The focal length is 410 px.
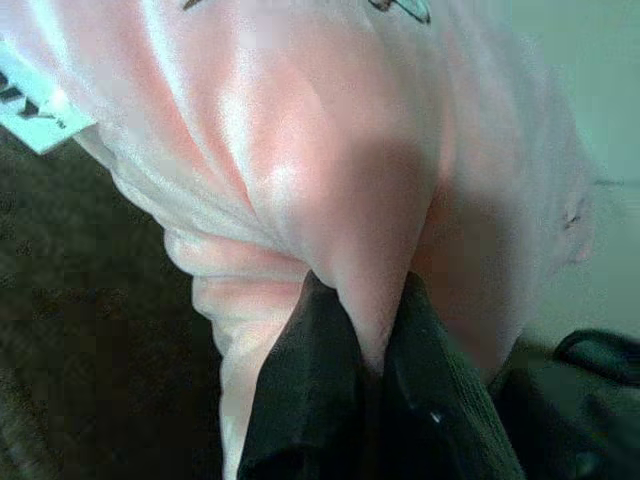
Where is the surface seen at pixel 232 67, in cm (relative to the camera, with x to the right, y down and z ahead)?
(-1.7, -3.2, 7.7)

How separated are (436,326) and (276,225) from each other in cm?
3.3

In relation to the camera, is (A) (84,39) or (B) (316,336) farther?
(A) (84,39)

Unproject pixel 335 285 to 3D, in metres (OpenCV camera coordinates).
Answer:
(0.002, 0.008, 0.068)

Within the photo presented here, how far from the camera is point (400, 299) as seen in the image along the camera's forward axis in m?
0.068

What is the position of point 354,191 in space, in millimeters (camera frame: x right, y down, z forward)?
(5, -8, 68)

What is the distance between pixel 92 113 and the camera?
0.335ft

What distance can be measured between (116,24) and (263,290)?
0.071 metres

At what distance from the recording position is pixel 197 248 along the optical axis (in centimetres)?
11.9

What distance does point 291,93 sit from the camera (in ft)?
0.243

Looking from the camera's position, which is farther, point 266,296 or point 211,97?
point 266,296

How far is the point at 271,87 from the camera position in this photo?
0.075m

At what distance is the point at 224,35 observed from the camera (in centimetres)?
7.8

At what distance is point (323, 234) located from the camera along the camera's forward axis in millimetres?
68

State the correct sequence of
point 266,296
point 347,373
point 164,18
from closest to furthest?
1. point 347,373
2. point 164,18
3. point 266,296

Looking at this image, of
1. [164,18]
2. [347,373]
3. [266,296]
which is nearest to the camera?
[347,373]

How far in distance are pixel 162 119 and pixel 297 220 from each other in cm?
4.2

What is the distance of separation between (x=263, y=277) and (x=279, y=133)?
48 millimetres

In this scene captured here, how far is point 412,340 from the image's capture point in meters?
0.062

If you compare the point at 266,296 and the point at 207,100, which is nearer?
the point at 207,100

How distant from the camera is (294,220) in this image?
2.77 inches

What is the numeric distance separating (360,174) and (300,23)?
3.2 centimetres
